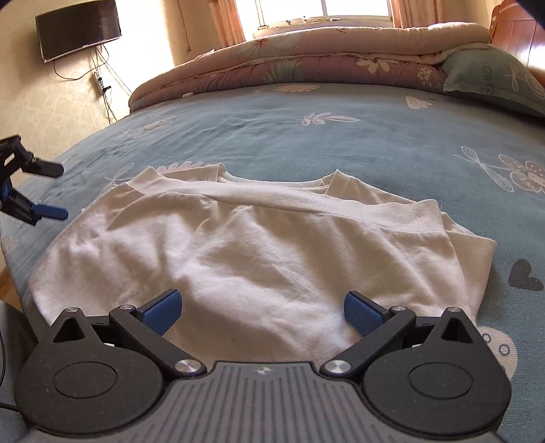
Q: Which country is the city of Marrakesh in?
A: Marrakesh is in Morocco.
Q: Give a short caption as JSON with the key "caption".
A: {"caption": "A cream cloth lying on a blue floral bedspread in front of a robot gripper"}
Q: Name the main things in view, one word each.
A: bed, bedspread, cloth, quilt, pillow, screen, cable, window, curtains, gripper
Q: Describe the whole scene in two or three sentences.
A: A bunched cream cloth or garment lies on a bed with a blue floral cover, just beyond a dark gripper with blue pads. A rolled quilt and a green pillow are at the far side of the bed, below a window with peach curtains. A dark screen hangs on the wall at the upper left, with cables below it.
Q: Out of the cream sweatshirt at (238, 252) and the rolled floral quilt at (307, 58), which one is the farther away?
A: rolled floral quilt
